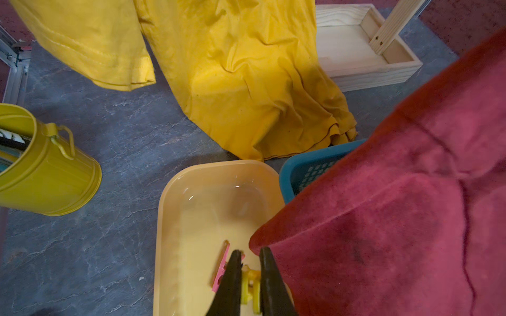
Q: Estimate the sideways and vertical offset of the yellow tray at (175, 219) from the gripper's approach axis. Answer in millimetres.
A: Left: 106 mm, down: 98 mm
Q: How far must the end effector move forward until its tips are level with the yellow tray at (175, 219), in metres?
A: 0.123 m
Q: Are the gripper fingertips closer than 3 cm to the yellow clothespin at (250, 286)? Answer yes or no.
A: Yes
